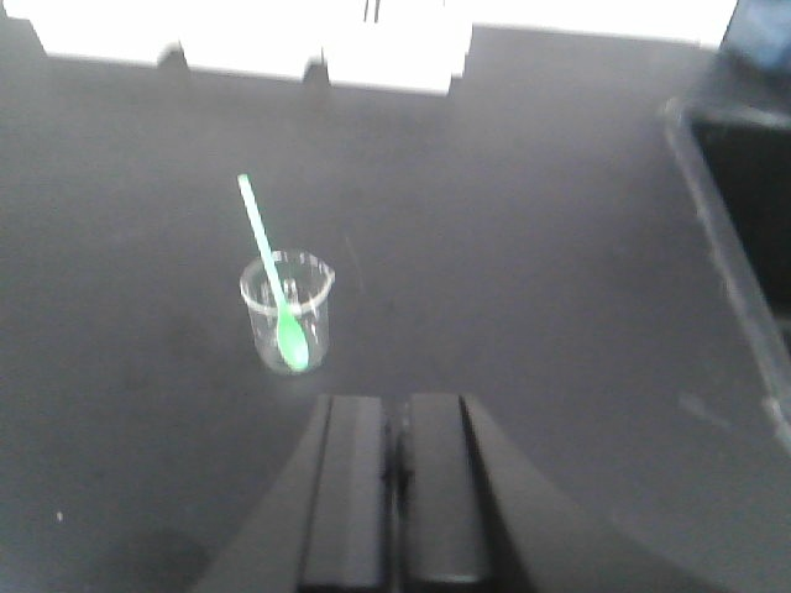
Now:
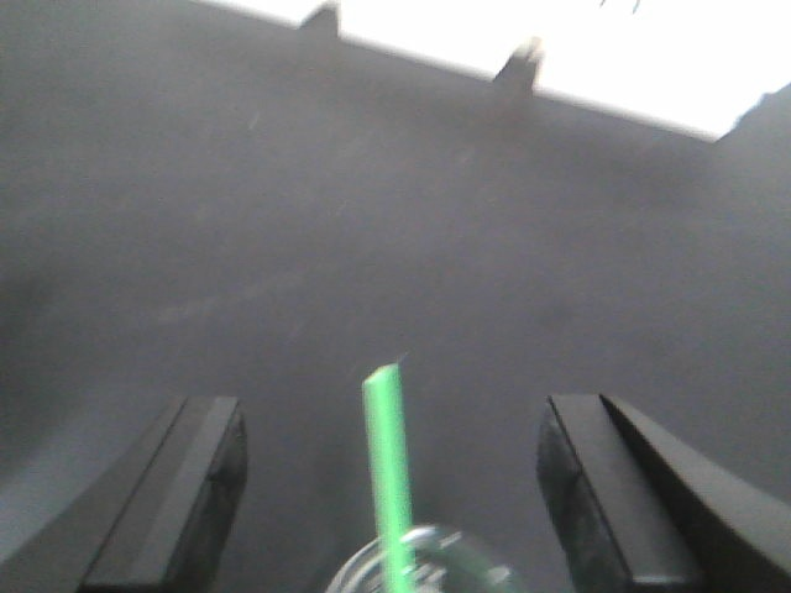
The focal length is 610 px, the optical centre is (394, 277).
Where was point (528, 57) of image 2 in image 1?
[322, 64]
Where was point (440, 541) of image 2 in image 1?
[286, 264]
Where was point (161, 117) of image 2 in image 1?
[73, 137]
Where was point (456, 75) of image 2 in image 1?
[276, 82]
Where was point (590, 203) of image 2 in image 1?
[371, 142]
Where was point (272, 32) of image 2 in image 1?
[137, 73]
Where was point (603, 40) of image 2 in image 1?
[360, 42]
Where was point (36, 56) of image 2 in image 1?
out of view
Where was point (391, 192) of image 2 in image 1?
[244, 155]
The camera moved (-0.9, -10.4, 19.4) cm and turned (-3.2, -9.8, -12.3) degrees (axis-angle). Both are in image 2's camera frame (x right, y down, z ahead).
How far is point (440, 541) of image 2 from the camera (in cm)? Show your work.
In image 1: (286, 264)
Lens distortion: small
Without the rotation = (286, 264) rotated by (3.2, 9.8, 12.3) degrees = (399, 219)
Disparity in y = 219 − 541 = -322 px
Pixels from centre = 219 − 277 = -58 px
Depth = (focal length × move down − pixels from centre × move ahead) / disparity = (610 × (-10.4) − (-58) × 19.4) / (-322) = (-6344 − (-1125.2)) / (-322) = -5218.8 / (-322) = 16.2 cm
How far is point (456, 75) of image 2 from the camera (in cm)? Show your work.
In image 1: (276, 82)
Lens distortion: small
Without the rotation = (276, 82) rotated by (3.2, 9.8, 12.3) degrees = (428, 37)
Disparity in y = 37 − 75 = -38 px
Pixels from centre = 37 − 277 = -240 px
Depth = (focal length × move down − pixels from centre × move ahead) / disparity = (610 × (-10.4) − (-240) × 19.4) / (-38) = (-6344 − (-4656)) / (-38) = -1688 / (-38) = 44.4 cm
